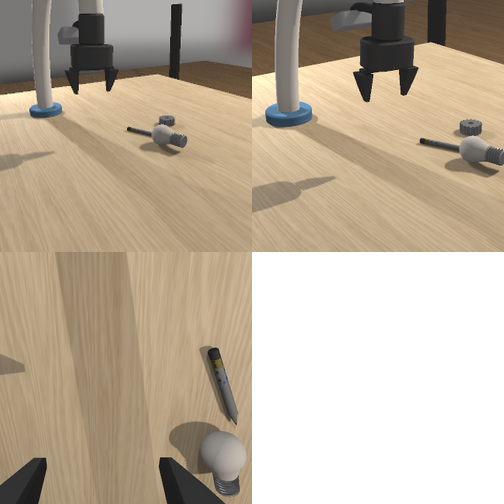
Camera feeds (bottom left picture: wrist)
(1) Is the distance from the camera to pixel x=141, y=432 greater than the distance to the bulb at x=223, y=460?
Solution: yes
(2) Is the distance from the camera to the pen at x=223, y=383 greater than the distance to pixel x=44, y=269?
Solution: yes
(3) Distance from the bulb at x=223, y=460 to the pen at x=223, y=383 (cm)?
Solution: roughly 7.4 cm
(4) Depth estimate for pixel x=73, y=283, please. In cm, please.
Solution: roughly 18.5 cm
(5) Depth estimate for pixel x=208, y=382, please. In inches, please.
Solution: roughly 8.9 in
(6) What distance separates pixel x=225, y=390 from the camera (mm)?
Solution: roughly 219 mm
